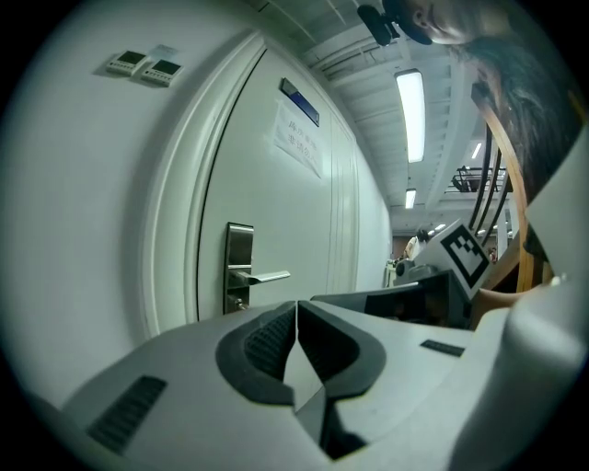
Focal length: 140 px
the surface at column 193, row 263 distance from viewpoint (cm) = 25.3
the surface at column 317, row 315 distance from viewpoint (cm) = 8.1
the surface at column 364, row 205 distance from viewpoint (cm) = 129.2
